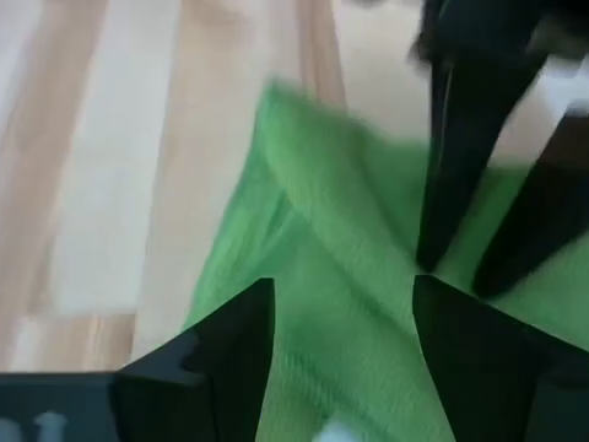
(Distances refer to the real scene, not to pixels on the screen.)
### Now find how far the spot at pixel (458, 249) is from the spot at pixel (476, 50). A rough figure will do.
7 cm.

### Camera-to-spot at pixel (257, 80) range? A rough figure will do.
20 cm.

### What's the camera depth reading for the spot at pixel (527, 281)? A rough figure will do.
14 cm.

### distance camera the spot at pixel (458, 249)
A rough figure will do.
14 cm.

